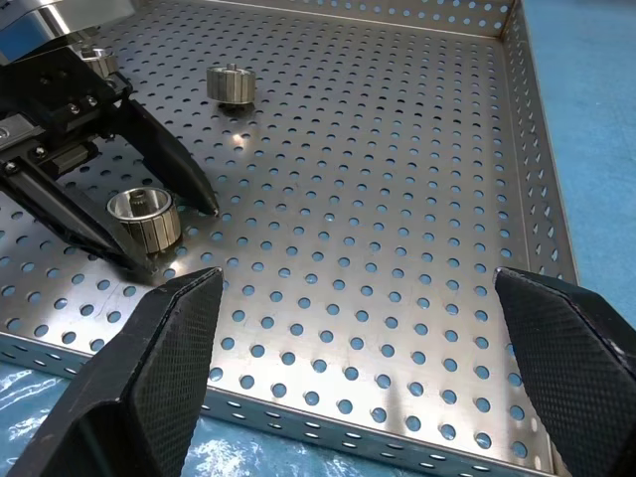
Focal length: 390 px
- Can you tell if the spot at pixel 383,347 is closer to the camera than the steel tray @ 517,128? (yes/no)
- yes
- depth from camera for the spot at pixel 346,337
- about 7.3 in
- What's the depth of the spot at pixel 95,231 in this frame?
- about 6.7 in
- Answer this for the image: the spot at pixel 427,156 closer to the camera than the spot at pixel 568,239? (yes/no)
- no
